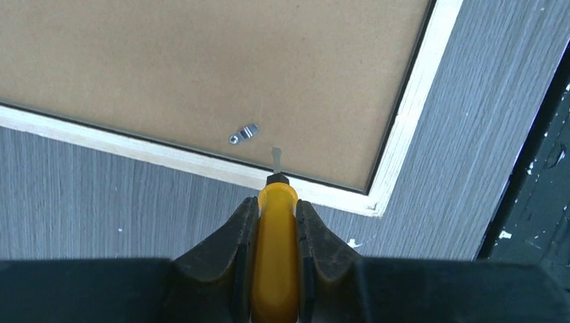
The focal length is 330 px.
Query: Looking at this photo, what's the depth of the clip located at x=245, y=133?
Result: approximately 23.5 centimetres
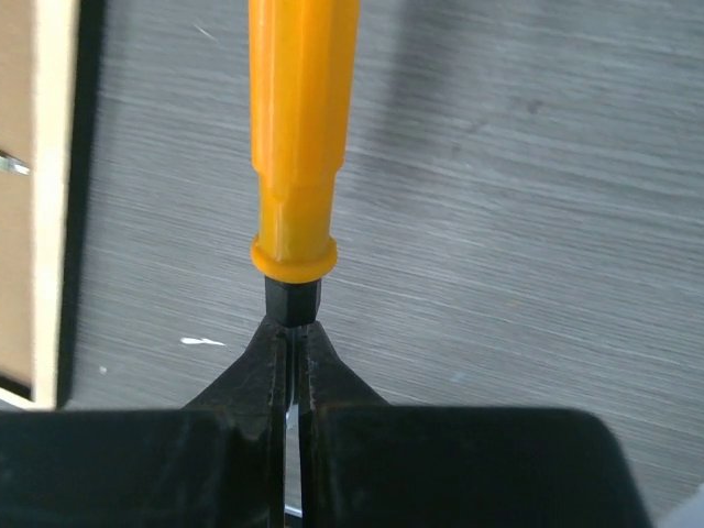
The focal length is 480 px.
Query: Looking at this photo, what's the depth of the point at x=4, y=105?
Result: approximately 19.6 centimetres
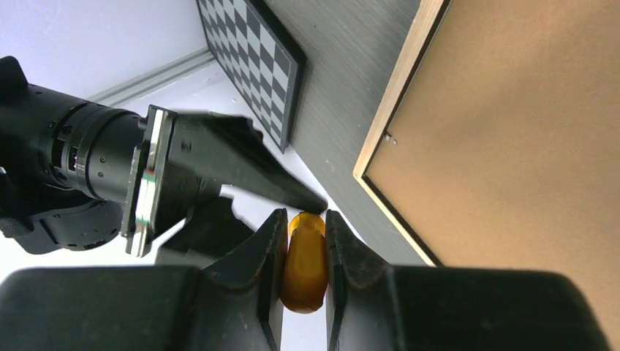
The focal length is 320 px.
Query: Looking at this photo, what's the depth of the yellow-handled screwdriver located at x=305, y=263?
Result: approximately 8.4 centimetres
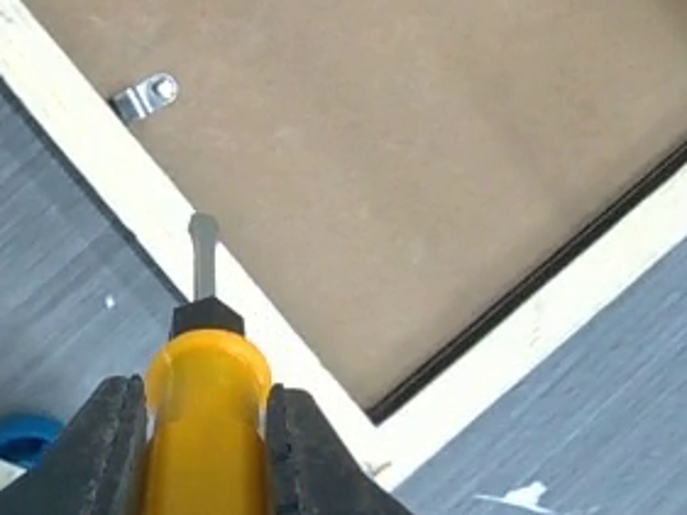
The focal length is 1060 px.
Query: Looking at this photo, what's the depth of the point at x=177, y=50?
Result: approximately 25.5 centimetres
